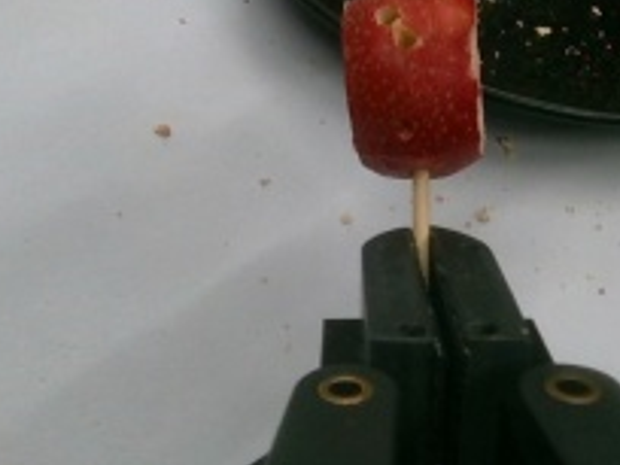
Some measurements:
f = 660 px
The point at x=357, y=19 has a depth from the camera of 0.087 m.
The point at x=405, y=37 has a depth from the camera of 0.082 m.
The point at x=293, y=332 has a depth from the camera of 0.151 m.
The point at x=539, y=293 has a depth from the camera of 0.162 m.
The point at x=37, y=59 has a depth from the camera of 0.196 m.
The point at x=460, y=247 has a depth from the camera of 0.095 m.
